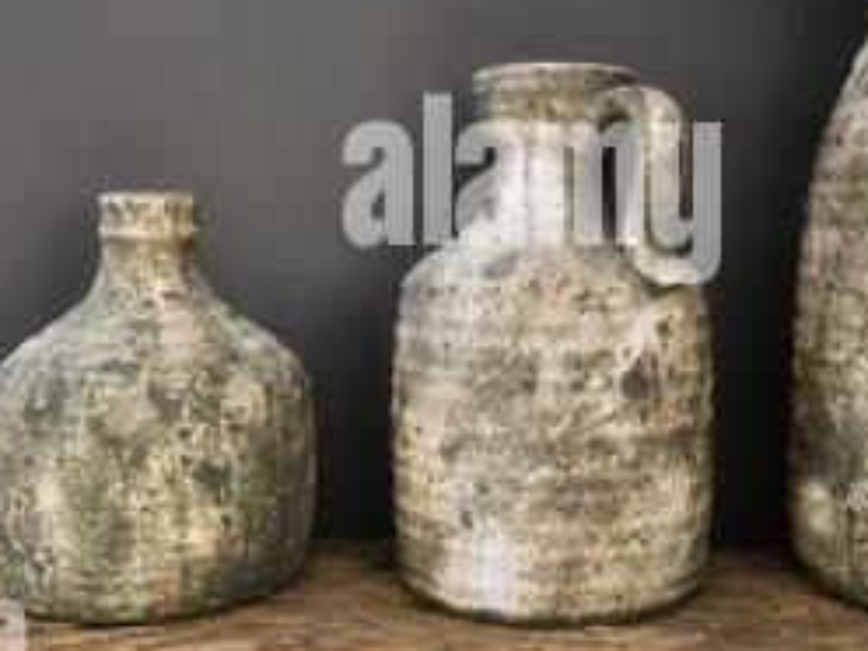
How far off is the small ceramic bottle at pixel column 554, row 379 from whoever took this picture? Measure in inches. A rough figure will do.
24in
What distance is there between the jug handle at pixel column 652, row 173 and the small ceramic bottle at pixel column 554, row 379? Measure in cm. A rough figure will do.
10cm
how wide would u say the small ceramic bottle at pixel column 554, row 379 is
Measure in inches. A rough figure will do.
5in
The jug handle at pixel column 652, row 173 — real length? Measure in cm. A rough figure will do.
8cm
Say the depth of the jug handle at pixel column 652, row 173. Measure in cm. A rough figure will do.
62cm
